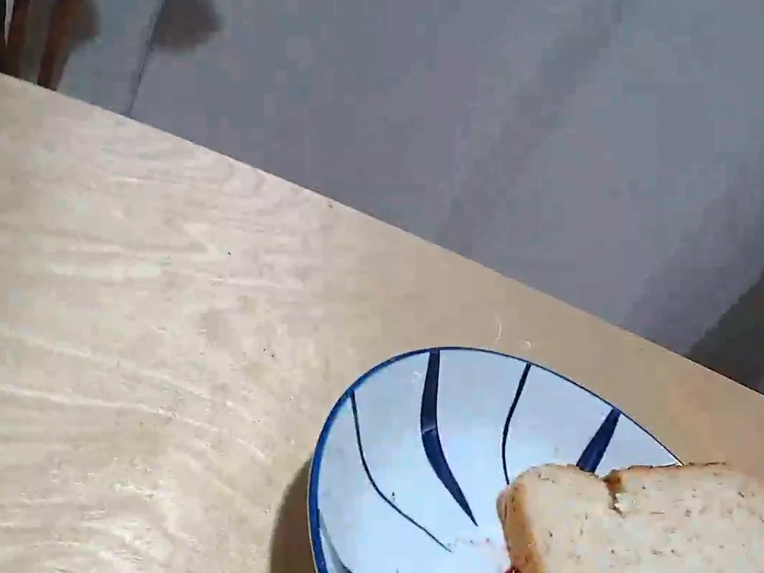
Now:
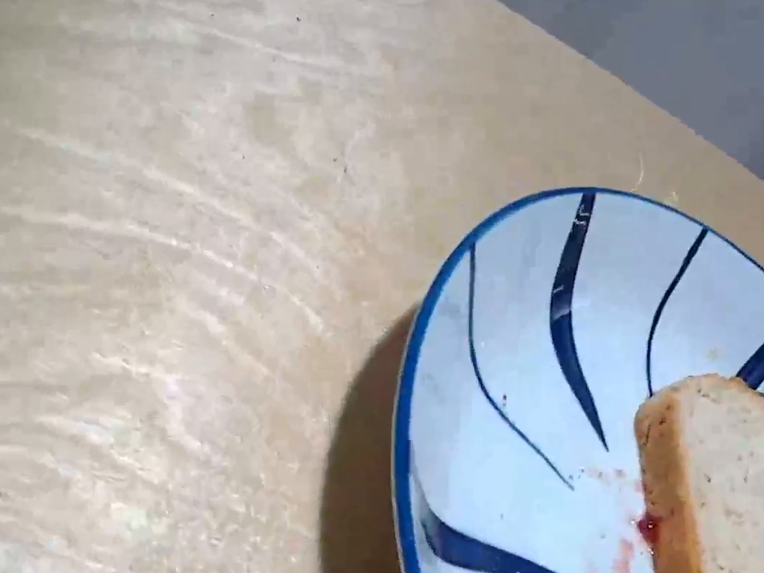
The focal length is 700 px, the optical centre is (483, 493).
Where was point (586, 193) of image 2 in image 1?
[432, 351]
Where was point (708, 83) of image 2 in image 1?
[593, 241]
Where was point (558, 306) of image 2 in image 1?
[426, 429]
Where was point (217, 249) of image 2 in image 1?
[190, 415]
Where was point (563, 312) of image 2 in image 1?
[430, 433]
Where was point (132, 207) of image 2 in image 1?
[131, 392]
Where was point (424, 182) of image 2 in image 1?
[330, 358]
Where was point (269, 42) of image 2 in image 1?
[211, 273]
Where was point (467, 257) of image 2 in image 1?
[349, 402]
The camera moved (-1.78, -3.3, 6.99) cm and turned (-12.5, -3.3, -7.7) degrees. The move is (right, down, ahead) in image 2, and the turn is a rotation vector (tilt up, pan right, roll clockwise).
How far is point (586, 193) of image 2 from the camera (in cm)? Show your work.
In image 1: (432, 351)
Lens distortion: small
With the camera's turn undone = (432, 351) rotated by (12.5, 3.3, 7.7) degrees = (502, 179)
Disparity in x = 502 - 586 = -84 px
Pixels from centre = 502 - 483 = 19 px
Depth = (focal length * move right - pixels from centre * move ahead) / disparity = (700 * (-1.78) - 19 * 6.99) / (-84) = (-1246 - 132.81) / (-84) = -1378.81 / (-84) = 16.4 cm
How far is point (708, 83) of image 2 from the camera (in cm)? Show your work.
In image 1: (593, 241)
Lens distortion: too large to triangulate
Depth by eye: about 140.5 cm
